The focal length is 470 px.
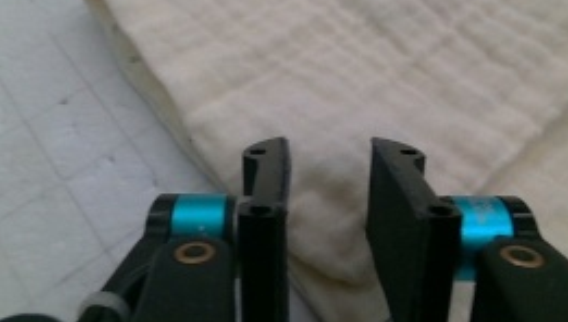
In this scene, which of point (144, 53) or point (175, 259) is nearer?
point (175, 259)

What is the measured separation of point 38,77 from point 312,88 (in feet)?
0.268

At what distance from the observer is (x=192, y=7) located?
154 mm

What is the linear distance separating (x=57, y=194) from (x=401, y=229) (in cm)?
8.9

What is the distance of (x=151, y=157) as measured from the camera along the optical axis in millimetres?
127

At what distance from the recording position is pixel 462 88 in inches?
5.52

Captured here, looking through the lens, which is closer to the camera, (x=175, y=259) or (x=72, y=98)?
(x=175, y=259)

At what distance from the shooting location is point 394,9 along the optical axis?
0.508ft

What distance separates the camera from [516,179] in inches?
4.96

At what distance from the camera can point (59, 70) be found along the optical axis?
14.1cm

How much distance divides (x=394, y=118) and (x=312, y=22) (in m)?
0.043

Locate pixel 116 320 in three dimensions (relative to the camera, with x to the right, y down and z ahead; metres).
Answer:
(-0.022, 0.021, 0.062)

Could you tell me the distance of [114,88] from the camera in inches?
5.43

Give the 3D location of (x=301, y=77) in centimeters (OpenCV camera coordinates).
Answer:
(0.5, -2.5, 14.1)

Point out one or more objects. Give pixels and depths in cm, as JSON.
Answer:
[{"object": "cloth", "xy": [431, 27], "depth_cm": 15.2}]

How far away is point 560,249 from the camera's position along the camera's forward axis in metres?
0.117

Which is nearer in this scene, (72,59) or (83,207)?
(83,207)

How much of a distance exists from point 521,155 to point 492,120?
0.013 metres
